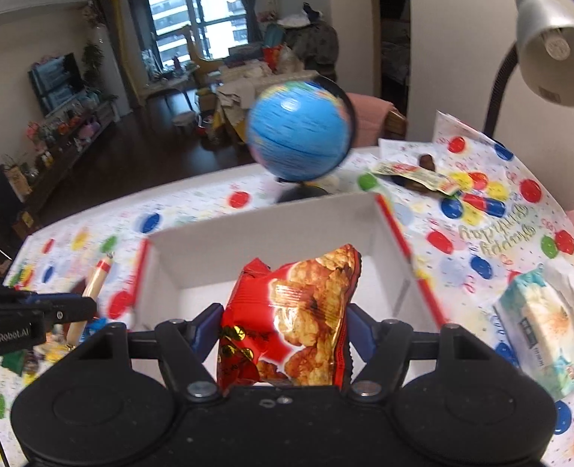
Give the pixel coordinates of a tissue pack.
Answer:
(543,325)

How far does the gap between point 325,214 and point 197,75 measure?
4.315 metres

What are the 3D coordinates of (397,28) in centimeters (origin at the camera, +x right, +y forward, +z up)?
(183.8, 347.3, 345.2)

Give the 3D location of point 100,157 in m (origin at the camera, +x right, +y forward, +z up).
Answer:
(-2.207, 2.697, 0.919)

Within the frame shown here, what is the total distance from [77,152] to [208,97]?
177.5 centimetres

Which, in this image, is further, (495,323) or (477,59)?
(477,59)

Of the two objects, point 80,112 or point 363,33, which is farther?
point 80,112

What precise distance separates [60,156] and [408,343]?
3.523 metres

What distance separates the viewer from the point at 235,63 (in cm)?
233.0

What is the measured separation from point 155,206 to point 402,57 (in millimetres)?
3488

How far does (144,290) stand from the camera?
0.264 m

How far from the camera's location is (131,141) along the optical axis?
2.831 metres

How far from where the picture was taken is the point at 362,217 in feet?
1.075

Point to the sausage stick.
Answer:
(96,283)

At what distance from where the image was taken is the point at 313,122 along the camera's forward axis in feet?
1.011

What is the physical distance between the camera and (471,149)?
1.435ft

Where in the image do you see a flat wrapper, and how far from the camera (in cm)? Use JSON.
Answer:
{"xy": [415, 173], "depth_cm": 45.6}

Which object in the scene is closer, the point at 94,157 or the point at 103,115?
the point at 94,157

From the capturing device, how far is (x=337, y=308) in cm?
12.6

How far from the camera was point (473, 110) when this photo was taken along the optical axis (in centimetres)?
63.3

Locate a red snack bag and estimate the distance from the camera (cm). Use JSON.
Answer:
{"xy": [291, 321], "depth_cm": 11.5}
